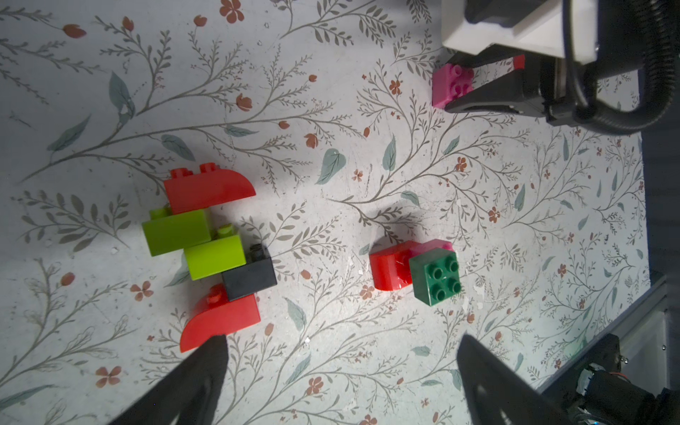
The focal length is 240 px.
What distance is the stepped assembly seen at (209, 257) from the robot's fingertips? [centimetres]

9.6 cm.

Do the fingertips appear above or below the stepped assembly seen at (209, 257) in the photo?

Below.

